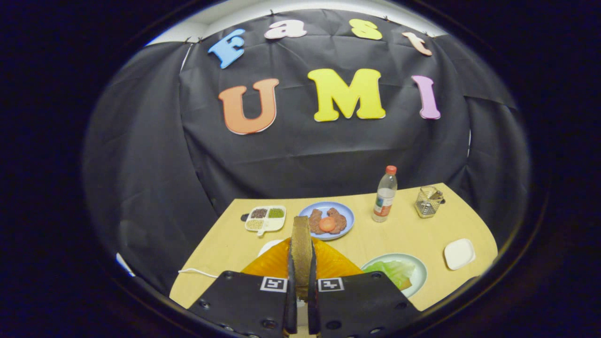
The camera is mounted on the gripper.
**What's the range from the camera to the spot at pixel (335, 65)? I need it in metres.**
0.547 metres

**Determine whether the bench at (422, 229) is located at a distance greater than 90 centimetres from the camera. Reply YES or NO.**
NO

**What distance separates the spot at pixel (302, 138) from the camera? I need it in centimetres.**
72.1 centimetres

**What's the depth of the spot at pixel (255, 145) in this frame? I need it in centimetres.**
73.5 centimetres

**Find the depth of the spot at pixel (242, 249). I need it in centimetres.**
42.0 centimetres

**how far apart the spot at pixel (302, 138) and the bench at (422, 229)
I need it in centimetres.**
70.3 centimetres

